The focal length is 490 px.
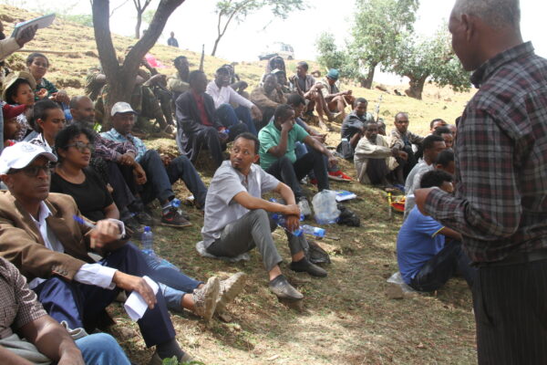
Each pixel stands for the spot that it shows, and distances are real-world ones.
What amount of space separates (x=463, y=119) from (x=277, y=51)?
37852mm

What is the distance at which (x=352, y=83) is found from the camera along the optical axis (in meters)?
26.9

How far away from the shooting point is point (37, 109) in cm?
465

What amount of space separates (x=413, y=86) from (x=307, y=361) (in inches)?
888

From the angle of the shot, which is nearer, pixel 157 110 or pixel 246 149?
pixel 246 149

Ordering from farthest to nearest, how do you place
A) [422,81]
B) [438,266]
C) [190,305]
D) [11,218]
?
1. [422,81]
2. [438,266]
3. [190,305]
4. [11,218]

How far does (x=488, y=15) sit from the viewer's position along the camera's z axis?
1818 mm

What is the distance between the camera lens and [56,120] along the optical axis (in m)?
4.69

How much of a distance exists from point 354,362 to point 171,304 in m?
1.39

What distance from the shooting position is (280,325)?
3.95 m

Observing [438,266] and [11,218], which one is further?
[438,266]

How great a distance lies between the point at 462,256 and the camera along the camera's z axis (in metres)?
4.46

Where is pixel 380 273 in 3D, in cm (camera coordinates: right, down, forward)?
(120, 102, 543)

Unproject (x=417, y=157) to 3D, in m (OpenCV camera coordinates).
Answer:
(2.66, -0.46, 8.91)

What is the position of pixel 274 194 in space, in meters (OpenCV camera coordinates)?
(0.02, 0.19, 7.65)

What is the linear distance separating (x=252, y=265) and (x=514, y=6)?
3560 millimetres

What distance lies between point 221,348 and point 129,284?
41.1 inches

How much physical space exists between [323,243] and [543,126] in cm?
442

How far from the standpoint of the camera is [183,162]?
5852 millimetres

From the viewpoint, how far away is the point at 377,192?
859 cm

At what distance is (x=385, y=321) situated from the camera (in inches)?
169

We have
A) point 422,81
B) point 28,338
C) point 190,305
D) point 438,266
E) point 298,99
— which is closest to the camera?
point 28,338
